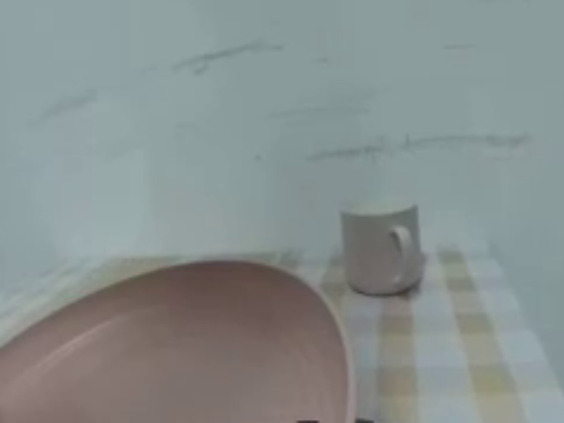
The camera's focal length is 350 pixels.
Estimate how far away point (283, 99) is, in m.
0.441
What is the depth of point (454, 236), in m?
0.463
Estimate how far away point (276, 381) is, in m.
0.167
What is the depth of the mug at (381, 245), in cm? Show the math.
Real span ≈ 8.8 cm
Edge pixels: (380, 208), (384, 293)
Span in pixels = √((384 − 380)² + (293 − 208)²) = 85 px
Depth = focal length × real span ÷ span in pixels = 350 × 8.8 ÷ 85 = 36.2 cm
